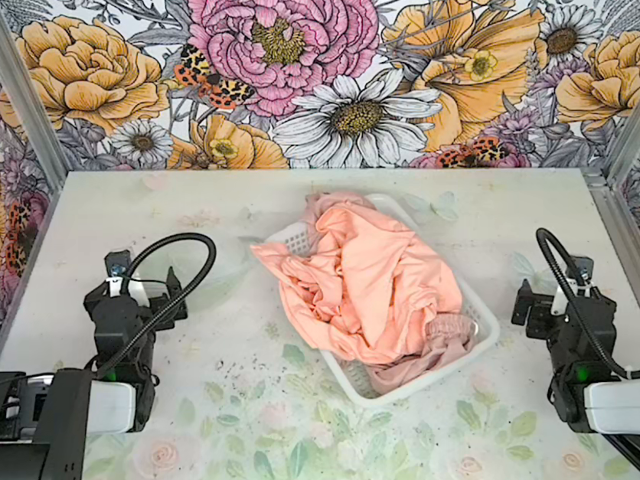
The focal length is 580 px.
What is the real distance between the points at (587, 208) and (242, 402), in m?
0.788
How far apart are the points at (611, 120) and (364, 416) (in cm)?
78.8
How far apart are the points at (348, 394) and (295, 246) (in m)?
0.301
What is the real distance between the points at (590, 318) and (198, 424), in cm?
58.1
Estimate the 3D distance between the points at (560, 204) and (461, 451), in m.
0.570
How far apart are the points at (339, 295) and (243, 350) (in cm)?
19.6
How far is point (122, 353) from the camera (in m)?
0.685
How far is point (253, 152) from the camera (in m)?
1.245
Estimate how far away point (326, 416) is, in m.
0.905
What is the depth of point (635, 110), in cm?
115.6
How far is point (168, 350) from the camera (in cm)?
97.2
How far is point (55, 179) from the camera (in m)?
1.248
